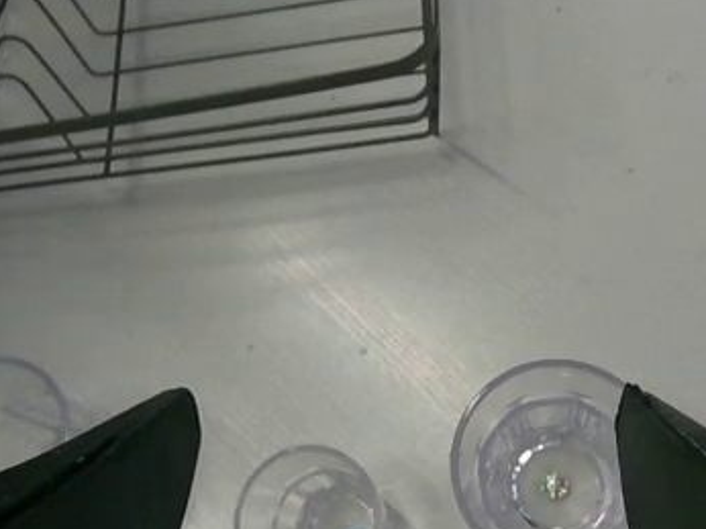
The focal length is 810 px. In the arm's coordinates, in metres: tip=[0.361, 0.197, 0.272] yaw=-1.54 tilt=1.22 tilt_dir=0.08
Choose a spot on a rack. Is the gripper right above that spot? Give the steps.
Rack: at (215, 1)
Where the gripper would land: (504, 524)
Gap right in the picture ≈ -0.176 m
Gap up in the picture ≈ 0.329 m
Picture right, in the arm's axes = (cos(yaw), sin(yaw)) = (cos(-1.54), sin(-1.54)) = (0.031, -1.000)
Picture up, in the arm's axes = (-sin(yaw), cos(yaw)) = (1.000, 0.031)
Move = gap right × picture right + gap up × picture up = -0.176 × (0.031, -1.000) + 0.329 × (1.000, 0.031) = (0.324, 0.186) m
Target = tip + move = (0.361, 0.197) + (0.324, 0.186) = (0.685, 0.383) m
Length of the move = √(0.324² + 0.186²) = 0.374 m
Lined up (within 0.02 m)? 0.374 ≥ 0.02, so no
